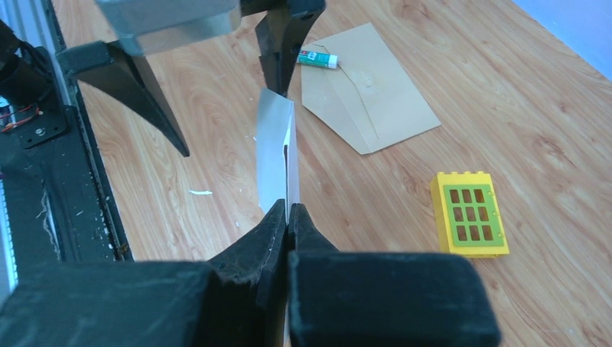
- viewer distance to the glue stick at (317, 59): 476 mm
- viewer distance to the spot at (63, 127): 471 mm
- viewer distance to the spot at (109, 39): 547 mm
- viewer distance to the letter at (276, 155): 193 mm
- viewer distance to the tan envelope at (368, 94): 464 mm
